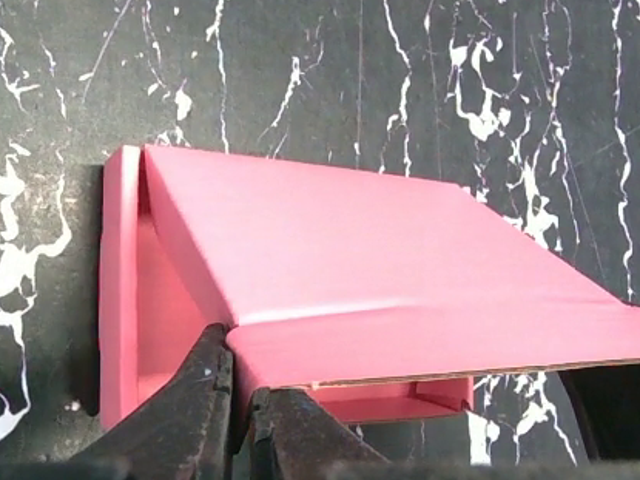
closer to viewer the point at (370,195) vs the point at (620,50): The point at (370,195).
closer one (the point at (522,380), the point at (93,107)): The point at (93,107).
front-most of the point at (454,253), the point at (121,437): The point at (121,437).
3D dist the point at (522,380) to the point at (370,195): 13.0 cm.
